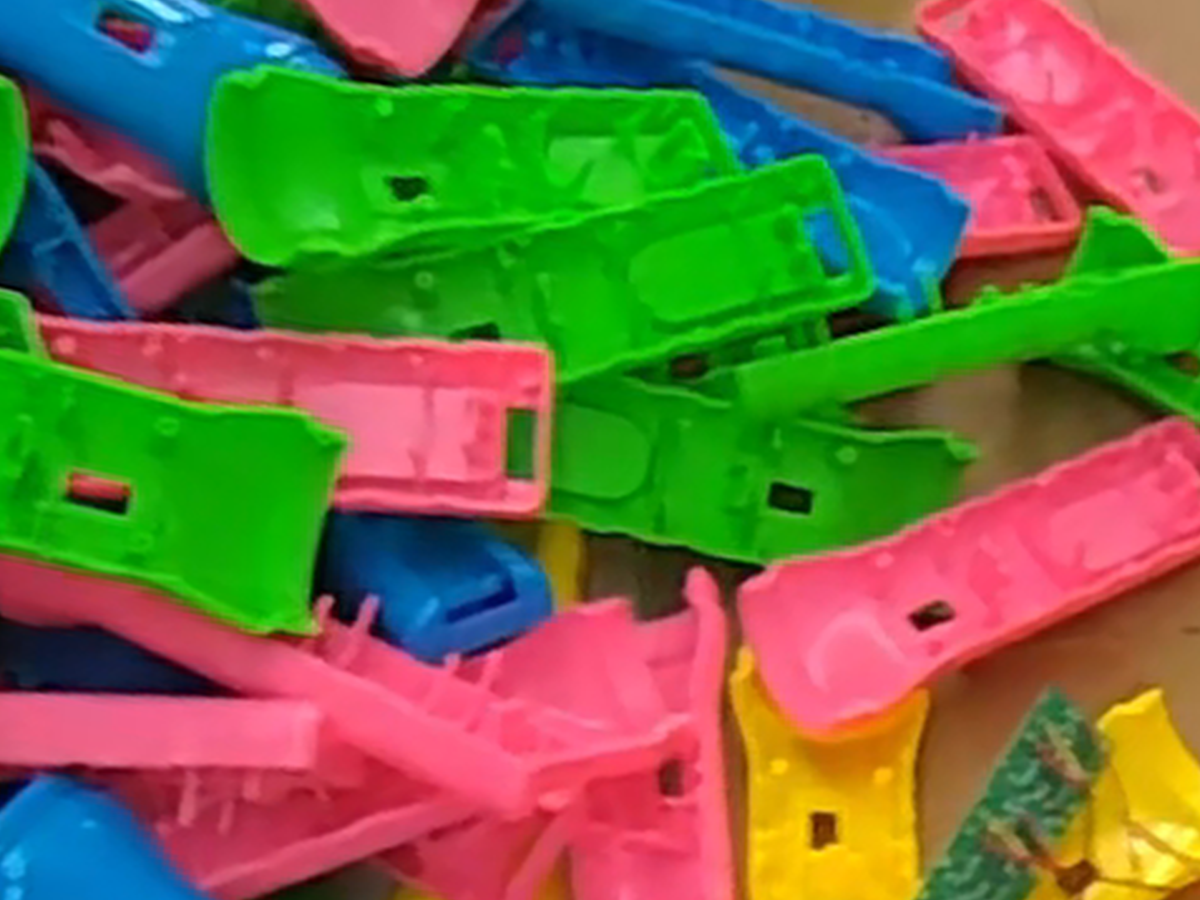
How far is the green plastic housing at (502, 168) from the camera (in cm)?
50.4
